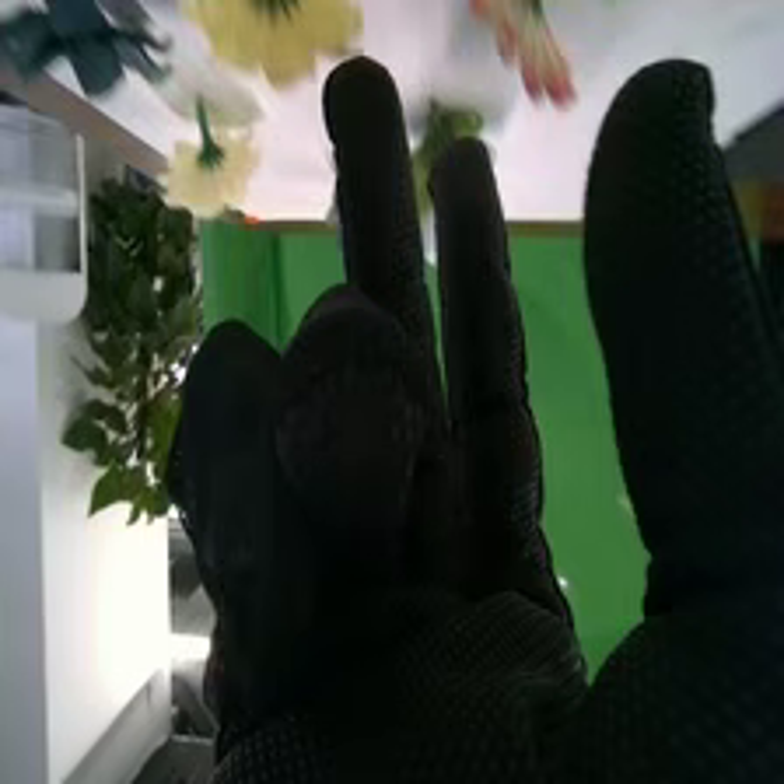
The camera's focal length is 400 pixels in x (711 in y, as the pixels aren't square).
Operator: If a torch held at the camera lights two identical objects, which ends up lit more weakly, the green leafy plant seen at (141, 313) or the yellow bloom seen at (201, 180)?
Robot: the green leafy plant
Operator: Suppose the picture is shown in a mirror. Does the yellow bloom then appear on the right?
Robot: yes
